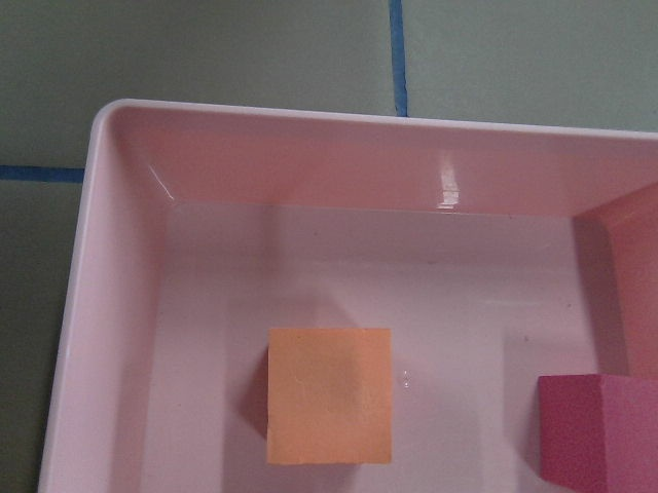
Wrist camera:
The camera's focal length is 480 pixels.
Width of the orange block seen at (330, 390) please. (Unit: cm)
Approx. 5.9 cm.

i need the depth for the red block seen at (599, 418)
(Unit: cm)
Approx. 24.8 cm.

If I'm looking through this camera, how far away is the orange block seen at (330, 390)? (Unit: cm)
Approx. 23.1 cm.

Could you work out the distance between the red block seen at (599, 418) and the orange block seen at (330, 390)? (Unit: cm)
Approx. 14.3 cm.

